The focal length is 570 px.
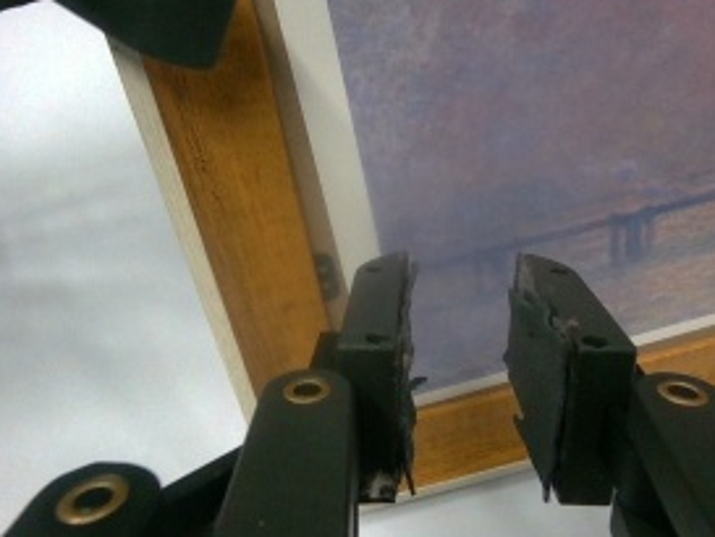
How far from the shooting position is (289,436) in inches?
2.48

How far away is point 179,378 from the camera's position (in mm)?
226

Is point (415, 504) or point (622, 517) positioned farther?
point (415, 504)

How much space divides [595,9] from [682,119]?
41mm

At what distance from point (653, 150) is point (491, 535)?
0.416ft

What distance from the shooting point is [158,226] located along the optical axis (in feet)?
0.93

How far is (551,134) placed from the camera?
0.495 ft

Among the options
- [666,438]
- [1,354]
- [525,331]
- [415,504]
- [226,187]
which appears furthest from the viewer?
[1,354]

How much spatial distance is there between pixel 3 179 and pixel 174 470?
0.21 m

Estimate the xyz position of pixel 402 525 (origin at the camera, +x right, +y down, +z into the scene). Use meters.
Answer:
(0.015, 0.083, 0.181)

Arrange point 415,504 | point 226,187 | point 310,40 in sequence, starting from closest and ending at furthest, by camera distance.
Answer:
1. point 310,40
2. point 226,187
3. point 415,504

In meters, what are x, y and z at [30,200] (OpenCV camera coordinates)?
(-0.166, -0.035, 0.304)

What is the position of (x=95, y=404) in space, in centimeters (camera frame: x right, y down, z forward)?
(-9.8, 5.2, 22.2)

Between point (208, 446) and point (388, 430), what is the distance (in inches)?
5.84

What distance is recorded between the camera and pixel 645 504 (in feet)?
0.21

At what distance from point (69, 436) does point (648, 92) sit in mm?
223

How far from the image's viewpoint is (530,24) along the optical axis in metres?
0.14

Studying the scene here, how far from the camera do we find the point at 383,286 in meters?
0.09

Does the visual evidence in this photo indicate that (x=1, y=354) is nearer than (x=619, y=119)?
No

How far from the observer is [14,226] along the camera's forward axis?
29.2 centimetres

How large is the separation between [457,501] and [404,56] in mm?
138

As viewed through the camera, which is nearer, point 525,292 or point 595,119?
point 525,292

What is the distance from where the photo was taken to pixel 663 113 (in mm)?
151
